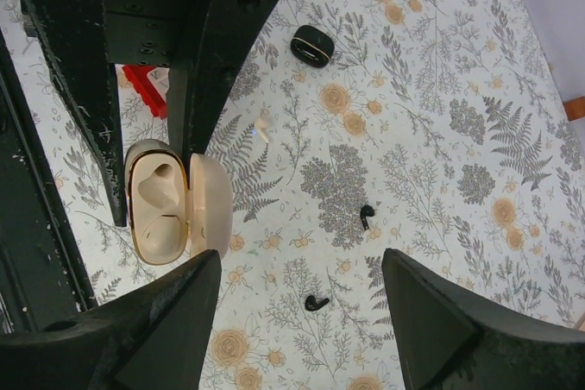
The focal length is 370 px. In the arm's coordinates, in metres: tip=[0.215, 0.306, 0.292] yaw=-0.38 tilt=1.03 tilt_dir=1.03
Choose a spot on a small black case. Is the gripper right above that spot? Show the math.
Small black case: at (311, 45)
Where the gripper would land: (239, 261)
Gap right in the picture ≈ 0.078 m
Gap up in the picture ≈ 0.260 m
Picture right, in the arm's axes = (cos(yaw), sin(yaw)) = (cos(-0.38), sin(-0.38)) = (0.929, -0.371)
Picture up, in the arm's axes = (-sin(yaw), cos(yaw)) = (0.371, 0.929)
Move = gap right · picture right + gap up · picture up = 0.078 · (0.929, -0.371) + 0.260 · (0.371, 0.929) = (0.169, 0.213) m
New position = tip + move = (0.215, 0.306) + (0.169, 0.213) = (0.384, 0.519) m
Distance to move = √(0.169² + 0.213²) = 0.272 m
Lined up (within 0.02 m)? 0.272 ≥ 0.02, so no
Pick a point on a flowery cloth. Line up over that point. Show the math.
Flowery cloth: at (419, 129)
Where the gripper would land: (239, 261)
Gap right in the picture ≈ 0.238 m
Gap up in the picture ≈ 0.177 m
Picture right, in the arm's axes = (cos(yaw), sin(yaw)) = (cos(-0.38), sin(-0.38)) = (0.929, -0.371)
Picture up, in the arm's axes = (-sin(yaw), cos(yaw)) = (0.371, 0.929)
Move = gap right · picture right + gap up · picture up = 0.238 · (0.929, -0.371) + 0.177 · (0.371, 0.929) = (0.287, 0.076) m
New position = tip + move = (0.215, 0.306) + (0.287, 0.076) = (0.502, 0.382) m
Distance to move = √(0.287² + 0.076²) = 0.297 m
Lined up already (within 0.02 m)? 0.297 ≥ 0.02, so no
